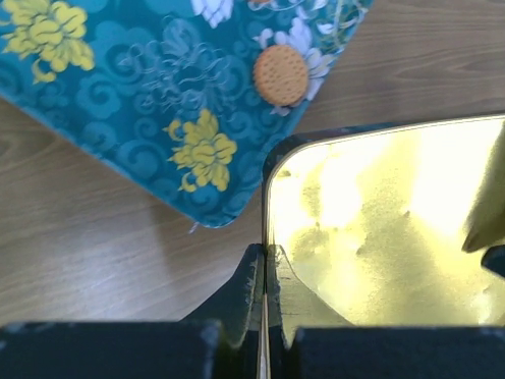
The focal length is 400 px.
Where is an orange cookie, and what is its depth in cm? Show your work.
Pixel: (281, 74)
Edge pixels: (281, 45), (281, 106)
Size in pixels = 106 - 45 = 61 px
True size ~ 4.8 cm
Depth = focal length * true size / size in pixels = 400 * 4.8 / 61 = 31.5 cm
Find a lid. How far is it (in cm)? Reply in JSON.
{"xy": [399, 224], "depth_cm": 18.0}
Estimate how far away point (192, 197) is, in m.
0.307
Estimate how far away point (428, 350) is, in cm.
3.3
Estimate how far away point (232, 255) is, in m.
0.334
